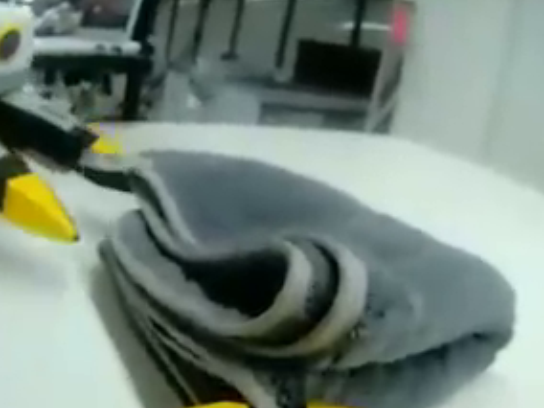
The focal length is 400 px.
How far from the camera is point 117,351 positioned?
0.170 m

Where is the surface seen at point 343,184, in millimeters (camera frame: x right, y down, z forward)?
(91, -24, 510)

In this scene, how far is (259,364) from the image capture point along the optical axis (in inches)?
4.32

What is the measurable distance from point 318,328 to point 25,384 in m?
0.126

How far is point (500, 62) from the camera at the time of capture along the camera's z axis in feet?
7.238

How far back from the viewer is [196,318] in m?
0.127

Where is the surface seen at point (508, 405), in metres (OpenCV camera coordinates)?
(0.127, 0.106, 0.171)

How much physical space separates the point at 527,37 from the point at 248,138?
2448 millimetres

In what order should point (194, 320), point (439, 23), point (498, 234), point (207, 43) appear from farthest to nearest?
point (207, 43)
point (439, 23)
point (498, 234)
point (194, 320)

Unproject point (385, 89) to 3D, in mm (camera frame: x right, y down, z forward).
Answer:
(801, -808, 2703)

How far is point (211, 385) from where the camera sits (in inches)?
4.89

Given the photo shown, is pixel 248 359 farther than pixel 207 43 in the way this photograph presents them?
No

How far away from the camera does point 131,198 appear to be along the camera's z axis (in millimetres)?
345

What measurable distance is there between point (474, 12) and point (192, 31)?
4.143m

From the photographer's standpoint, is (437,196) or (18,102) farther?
(437,196)

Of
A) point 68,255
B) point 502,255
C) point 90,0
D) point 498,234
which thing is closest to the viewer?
point 68,255

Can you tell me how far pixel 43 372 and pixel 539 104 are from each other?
9.208 ft

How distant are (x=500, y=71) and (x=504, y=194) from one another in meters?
1.999

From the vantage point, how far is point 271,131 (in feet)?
2.645

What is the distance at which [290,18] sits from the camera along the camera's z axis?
4215 millimetres

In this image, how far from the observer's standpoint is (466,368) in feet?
0.503

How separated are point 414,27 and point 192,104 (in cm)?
163.7

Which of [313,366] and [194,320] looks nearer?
[313,366]
